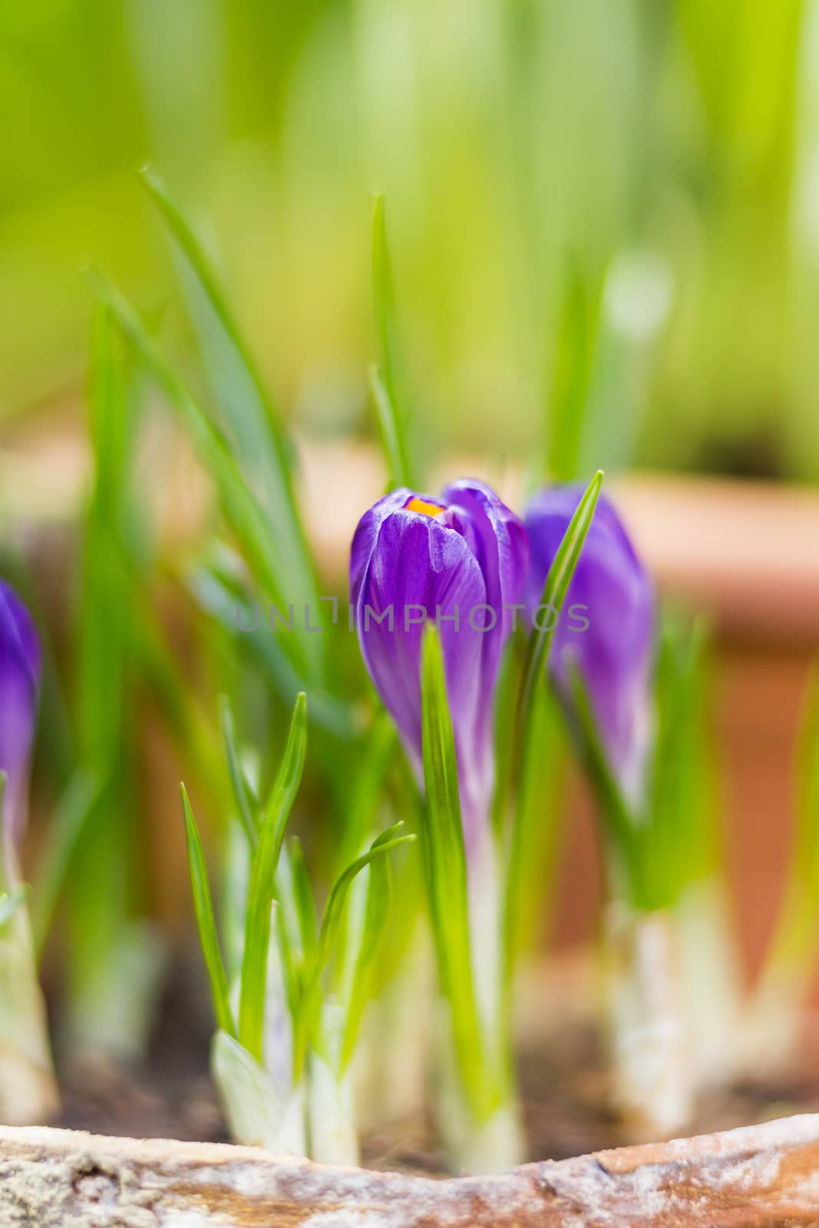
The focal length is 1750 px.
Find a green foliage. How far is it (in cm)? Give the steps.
Pixel: (450, 877)
Opposite edges: (425, 630), (480, 1120)
Size in the image = sqrt((480 - 425)^2 + (1120 - 630)^2) = 493 px
Real size ≈ 6.1 cm
Distance = focal length * real size / size in the image = 1750 * 6.1 / 493 = 21.7 cm
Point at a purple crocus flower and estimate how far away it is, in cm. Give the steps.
Pixel: (450, 592)
Opposite edges: (431, 499), (468, 845)
Size in the image = sqrt((468 - 431)^2 + (845 - 499)^2) = 348 px
Real size ≈ 4.1 cm
Distance = focal length * real size / size in the image = 1750 * 4.1 / 348 = 20.6 cm
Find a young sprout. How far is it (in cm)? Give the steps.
Pixel: (288, 969)
Opposite edges: (296, 700), (296, 1153)
Size in the image = 1153 - 700 = 453 px
Real size ≈ 5.7 cm
Distance = focal length * real size / size in the image = 1750 * 5.7 / 453 = 22.0 cm
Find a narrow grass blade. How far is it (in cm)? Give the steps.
Pixel: (242, 408)
Opposite edges: (150, 169), (319, 669)
Size in the image = sqrt((319 - 150)^2 + (669 - 169)^2) = 528 px
Real size ≈ 7.4 cm
Distance = focal length * real size / size in the image = 1750 * 7.4 / 528 = 24.5 cm
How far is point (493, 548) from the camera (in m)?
0.21
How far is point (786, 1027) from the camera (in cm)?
28.7
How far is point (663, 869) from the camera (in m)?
0.26
